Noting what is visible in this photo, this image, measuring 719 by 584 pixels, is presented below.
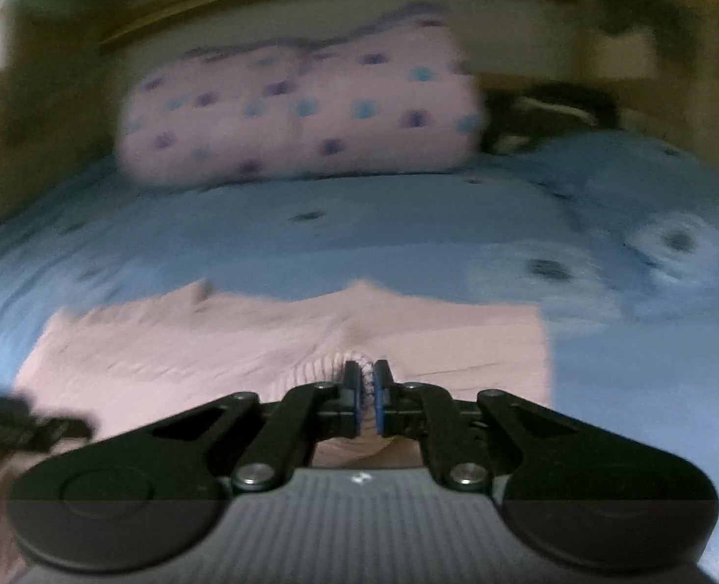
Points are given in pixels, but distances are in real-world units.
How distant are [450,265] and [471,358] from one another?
0.500 feet

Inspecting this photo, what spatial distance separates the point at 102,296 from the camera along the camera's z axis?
1.312ft

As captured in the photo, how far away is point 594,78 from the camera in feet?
2.851

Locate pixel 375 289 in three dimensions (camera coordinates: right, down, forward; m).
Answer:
(0.014, -0.002, 0.322)

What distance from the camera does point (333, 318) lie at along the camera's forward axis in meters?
0.289

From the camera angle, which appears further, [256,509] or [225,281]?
[225,281]

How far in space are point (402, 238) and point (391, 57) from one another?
439mm

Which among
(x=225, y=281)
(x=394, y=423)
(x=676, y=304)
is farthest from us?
(x=225, y=281)

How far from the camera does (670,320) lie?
0.789 feet

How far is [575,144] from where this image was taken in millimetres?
639

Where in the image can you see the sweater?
(209, 341)

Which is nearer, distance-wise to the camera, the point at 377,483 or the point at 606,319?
the point at 377,483

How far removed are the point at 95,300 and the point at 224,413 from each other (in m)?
0.439

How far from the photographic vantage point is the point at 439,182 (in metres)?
0.697

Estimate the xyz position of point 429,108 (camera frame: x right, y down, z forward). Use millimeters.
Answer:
(137, -361, 647)

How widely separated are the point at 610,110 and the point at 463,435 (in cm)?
117.1

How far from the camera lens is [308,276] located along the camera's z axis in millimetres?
401

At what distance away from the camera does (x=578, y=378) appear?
0.211 meters
